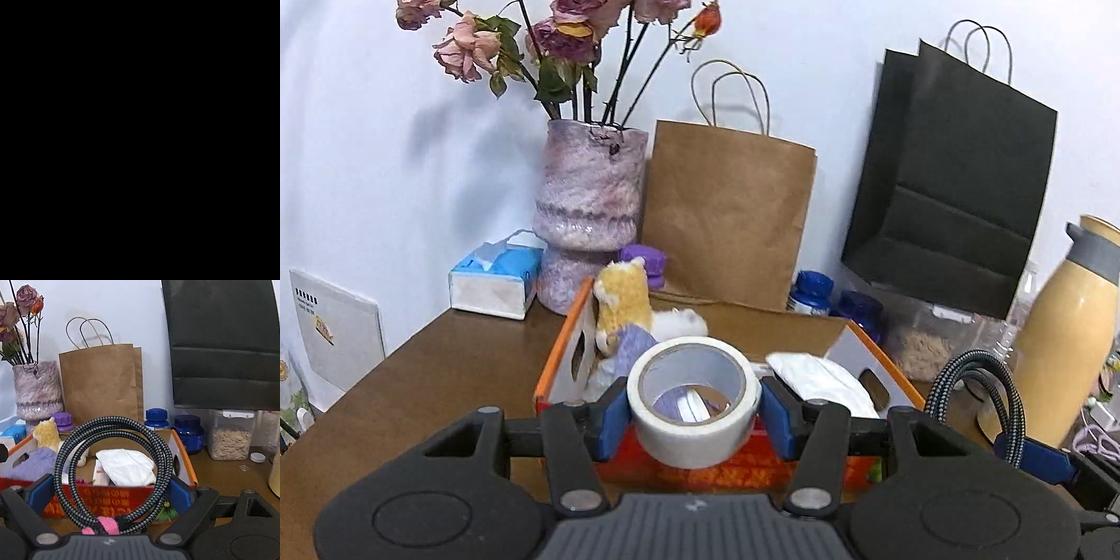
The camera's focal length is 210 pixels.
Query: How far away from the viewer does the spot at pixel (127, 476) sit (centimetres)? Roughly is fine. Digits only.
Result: 29
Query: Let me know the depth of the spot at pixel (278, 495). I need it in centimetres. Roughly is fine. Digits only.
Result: 30
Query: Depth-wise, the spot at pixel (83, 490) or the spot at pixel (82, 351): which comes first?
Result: spot at pixel (83, 490)
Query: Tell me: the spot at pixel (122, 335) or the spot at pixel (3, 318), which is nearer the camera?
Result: spot at pixel (3, 318)
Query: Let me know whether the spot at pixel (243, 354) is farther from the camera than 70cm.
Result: No.
